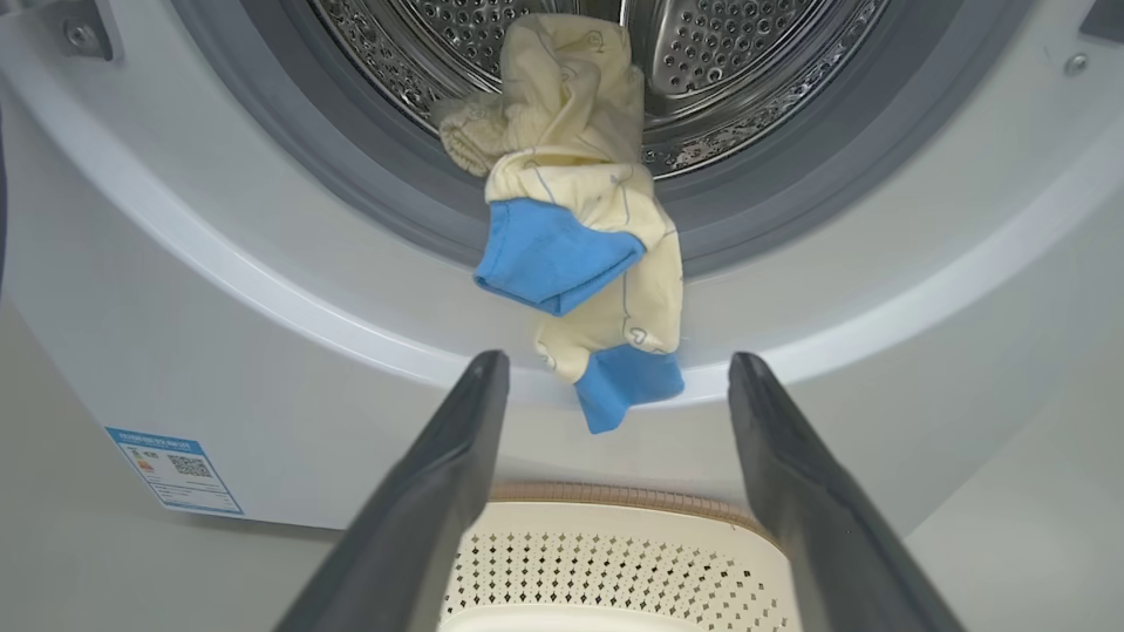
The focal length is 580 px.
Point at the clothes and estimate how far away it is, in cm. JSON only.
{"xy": [584, 228], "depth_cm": 22.7}
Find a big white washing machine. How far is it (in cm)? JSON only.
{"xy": [959, 228], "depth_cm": 25.5}
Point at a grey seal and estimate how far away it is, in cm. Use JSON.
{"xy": [335, 147], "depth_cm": 23.9}
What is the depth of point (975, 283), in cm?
26.3
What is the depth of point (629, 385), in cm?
29.5
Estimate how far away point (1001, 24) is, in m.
0.197
